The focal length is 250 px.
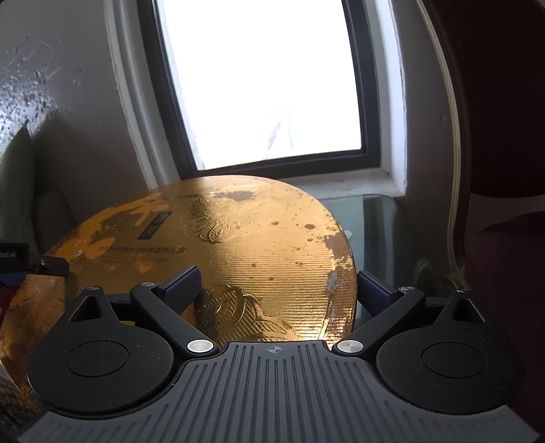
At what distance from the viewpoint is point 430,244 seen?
1.282 ft

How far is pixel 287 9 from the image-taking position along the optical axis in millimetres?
400

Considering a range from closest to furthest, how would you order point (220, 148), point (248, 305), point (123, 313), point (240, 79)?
point (123, 313) → point (248, 305) → point (240, 79) → point (220, 148)

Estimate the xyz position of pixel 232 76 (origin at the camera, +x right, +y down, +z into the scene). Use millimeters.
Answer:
(-100, -310, 489)

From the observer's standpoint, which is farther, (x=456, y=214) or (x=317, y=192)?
(x=317, y=192)

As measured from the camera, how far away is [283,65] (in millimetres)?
471

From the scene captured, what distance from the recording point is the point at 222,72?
0.484m

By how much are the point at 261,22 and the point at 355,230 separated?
0.462m

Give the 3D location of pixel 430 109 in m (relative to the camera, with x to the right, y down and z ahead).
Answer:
(0.257, -0.185, 0.347)

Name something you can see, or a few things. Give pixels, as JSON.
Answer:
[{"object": "glass tabletop", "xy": [375, 218]}, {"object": "dark red chair", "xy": [501, 273]}, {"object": "bright window", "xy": [262, 78]}]

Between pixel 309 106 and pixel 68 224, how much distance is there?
28.64 inches

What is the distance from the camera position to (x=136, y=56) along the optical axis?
409mm

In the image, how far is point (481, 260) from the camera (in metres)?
0.265

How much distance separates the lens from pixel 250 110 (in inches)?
20.72

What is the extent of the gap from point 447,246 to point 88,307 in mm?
444

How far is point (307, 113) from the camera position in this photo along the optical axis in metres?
0.521

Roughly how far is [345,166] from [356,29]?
0.310 metres

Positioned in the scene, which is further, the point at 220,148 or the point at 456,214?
the point at 220,148
